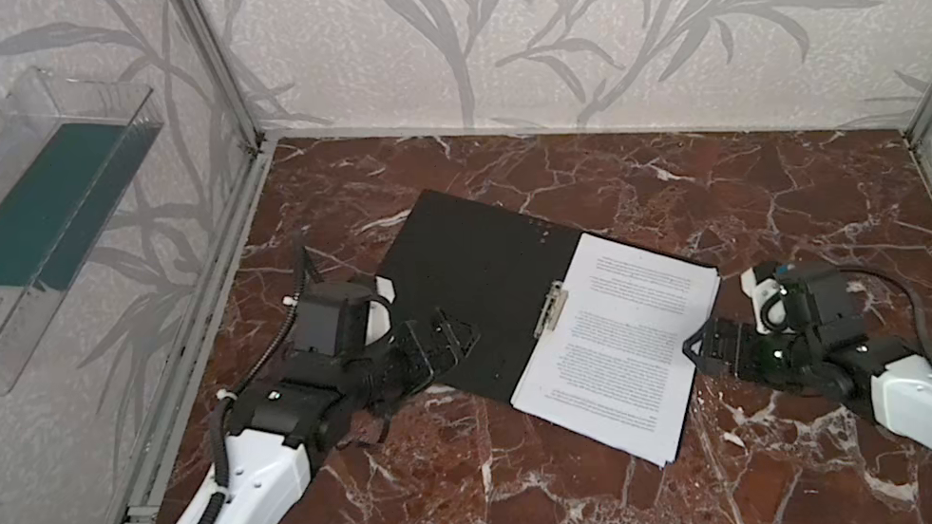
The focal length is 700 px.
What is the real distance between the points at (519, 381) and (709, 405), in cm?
25.4
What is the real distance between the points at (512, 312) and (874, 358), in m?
0.512
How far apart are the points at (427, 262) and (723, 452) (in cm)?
49.5
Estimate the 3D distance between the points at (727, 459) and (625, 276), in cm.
29.1
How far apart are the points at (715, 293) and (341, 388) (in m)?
0.589
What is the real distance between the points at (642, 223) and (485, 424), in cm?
39.8
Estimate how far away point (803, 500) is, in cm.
85.1
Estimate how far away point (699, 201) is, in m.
1.147
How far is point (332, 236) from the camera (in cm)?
110.5
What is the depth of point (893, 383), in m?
0.603
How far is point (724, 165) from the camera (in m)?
1.192
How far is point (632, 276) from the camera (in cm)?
104.4
